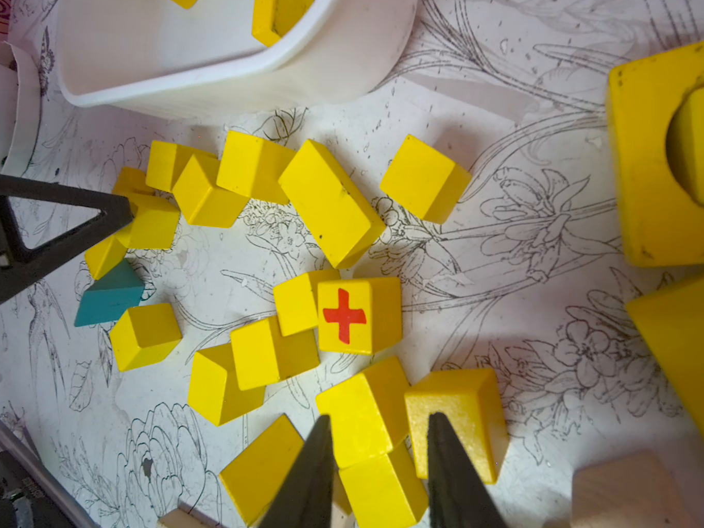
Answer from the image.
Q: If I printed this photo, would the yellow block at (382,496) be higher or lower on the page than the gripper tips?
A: The yellow block at (382,496) is lower in the photo.
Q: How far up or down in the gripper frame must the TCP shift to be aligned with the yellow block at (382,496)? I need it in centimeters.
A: The gripper's vertical error to the yellow block at (382,496), expressed in its own frame, is 7.5 centimeters down.
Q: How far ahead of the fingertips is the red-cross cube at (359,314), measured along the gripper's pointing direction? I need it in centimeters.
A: The forward distance from the fingertips along the approach axis to the red-cross cube at (359,314) is 5.5 centimeters.
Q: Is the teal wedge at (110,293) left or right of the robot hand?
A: For alignment with the teal wedge at (110,293), the direction of travel is left.
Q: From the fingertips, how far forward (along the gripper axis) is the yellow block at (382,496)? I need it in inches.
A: The gripper's remaining advance to be level with the yellow block at (382,496) is 1.1 inches.
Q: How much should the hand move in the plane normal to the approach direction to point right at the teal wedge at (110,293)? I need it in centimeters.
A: To line the gripper up with the teal wedge at (110,293) in its own frame, it should move 20.2 centimeters left and 6.4 centimeters down.
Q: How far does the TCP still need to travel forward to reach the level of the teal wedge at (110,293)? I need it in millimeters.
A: Moving straight along its axis, the tool tip reaches the level of the teal wedge at (110,293) after 152 millimeters.
